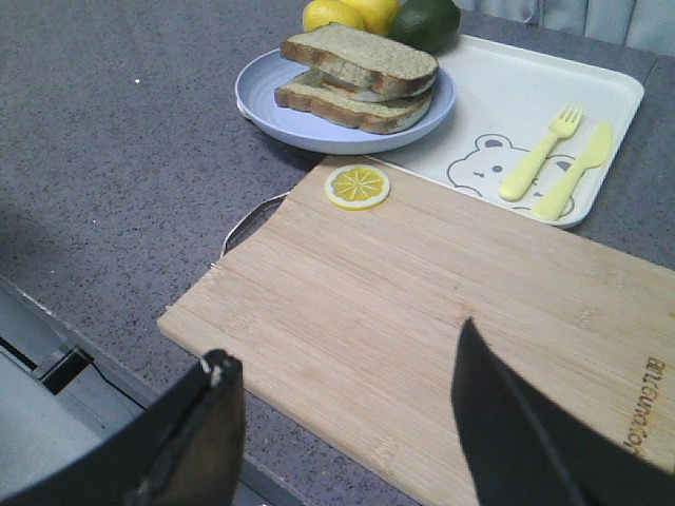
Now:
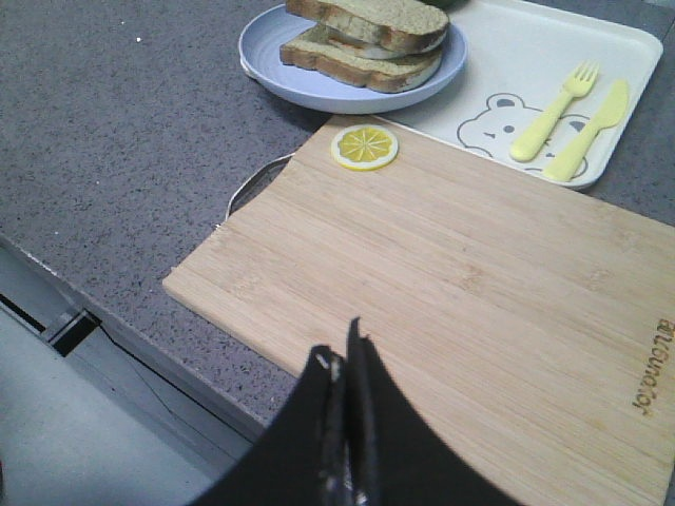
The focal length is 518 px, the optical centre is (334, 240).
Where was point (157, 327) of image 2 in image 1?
[151, 367]
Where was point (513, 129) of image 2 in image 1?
[501, 168]
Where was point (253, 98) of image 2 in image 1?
[249, 138]
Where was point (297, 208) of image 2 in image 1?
[292, 246]
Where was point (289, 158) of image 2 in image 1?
[284, 197]
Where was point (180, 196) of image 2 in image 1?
[176, 235]
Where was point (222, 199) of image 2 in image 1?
[217, 238]
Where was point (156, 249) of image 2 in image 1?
[151, 287]
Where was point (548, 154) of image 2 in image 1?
[536, 193]
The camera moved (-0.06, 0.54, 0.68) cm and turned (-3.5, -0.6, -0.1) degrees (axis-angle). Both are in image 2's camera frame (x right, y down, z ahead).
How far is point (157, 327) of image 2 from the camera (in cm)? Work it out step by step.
In image 1: (151, 367)
Lens distortion: small
With the camera's turn undone = (151, 367) rotated by (3.5, 0.6, 0.1) degrees = (159, 333)
Parallax in y = 333 - 327 = 6 px, too small to triangulate
Depth ~ 37.0 cm
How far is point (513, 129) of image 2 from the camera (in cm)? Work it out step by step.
In image 1: (501, 168)
Lens distortion: small
With the camera's turn undone = (501, 168) rotated by (3.5, 0.6, 0.1) degrees = (509, 135)
Parallax in y = 135 - 129 = 6 px, too small to triangulate
Depth ~ 48.1 cm
